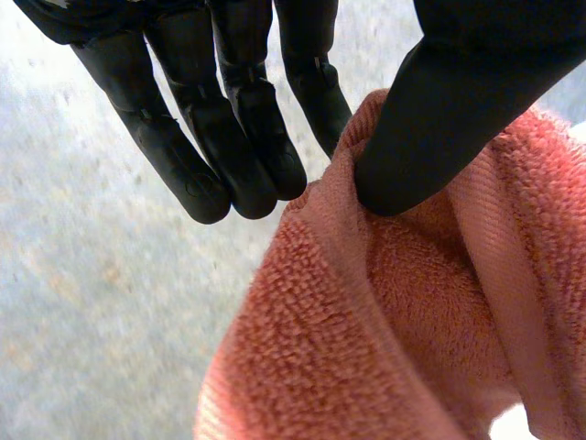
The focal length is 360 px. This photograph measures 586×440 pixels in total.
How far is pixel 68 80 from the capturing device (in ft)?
1.631

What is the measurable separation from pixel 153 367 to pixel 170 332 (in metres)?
0.050

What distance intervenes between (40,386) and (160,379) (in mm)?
144

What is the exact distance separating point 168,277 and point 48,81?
1.035ft

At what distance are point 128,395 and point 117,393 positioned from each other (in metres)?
0.014

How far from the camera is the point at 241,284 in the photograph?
21.35 inches

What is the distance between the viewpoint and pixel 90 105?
0.502 m

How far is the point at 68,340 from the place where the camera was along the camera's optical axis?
466 millimetres

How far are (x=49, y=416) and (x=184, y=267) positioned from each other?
0.802 feet

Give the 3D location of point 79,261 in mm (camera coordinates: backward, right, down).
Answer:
(-480, -289, 52)

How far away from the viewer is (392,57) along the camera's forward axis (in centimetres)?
70.8

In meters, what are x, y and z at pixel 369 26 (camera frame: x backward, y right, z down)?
(-0.700, 0.148, -0.386)

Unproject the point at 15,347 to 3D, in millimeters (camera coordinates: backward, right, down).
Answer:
(-450, -352, 158)

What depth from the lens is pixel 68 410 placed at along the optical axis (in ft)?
1.493

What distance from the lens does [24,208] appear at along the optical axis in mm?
468

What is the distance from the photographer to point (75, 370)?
464 mm

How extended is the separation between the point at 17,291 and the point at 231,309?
10.83 inches

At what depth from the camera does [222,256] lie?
0.540 meters
